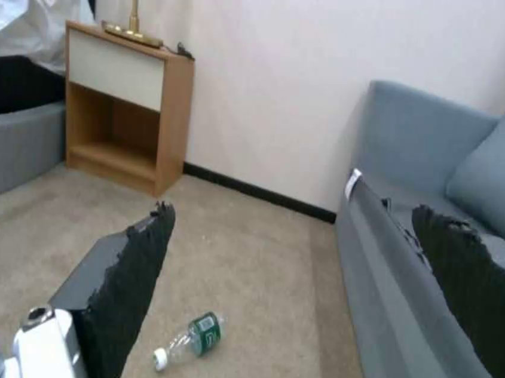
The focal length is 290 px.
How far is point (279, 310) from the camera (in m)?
0.888
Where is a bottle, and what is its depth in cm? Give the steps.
Pixel: (196, 341)
Endpoints: (156, 371), (223, 317)
Apparent size = √((223 - 156)² + (371 - 317)²) = 86 px
Actual size ≈ 21.4 cm
Depth = focal length × actual size / apparent size = 290 × 21.4 / 86 = 72.2 cm
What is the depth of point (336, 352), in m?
0.813
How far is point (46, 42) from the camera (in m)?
1.047
